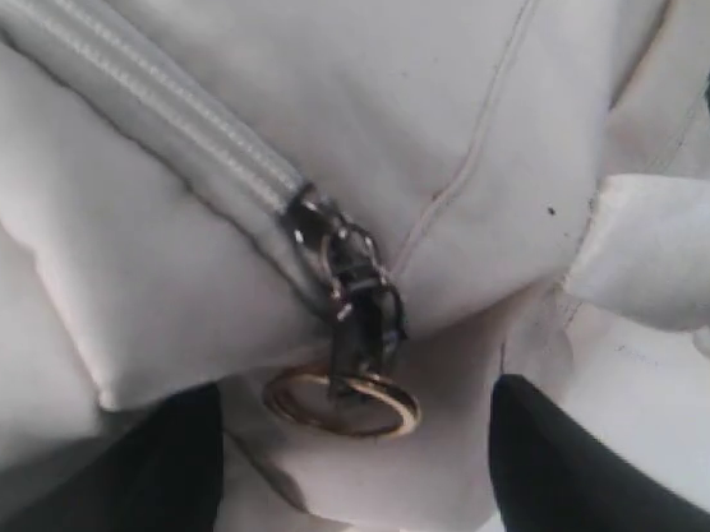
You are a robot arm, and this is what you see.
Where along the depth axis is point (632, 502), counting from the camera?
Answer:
7.7 centimeters
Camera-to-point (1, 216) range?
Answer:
8.2 centimeters
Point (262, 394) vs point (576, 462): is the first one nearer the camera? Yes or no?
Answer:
no
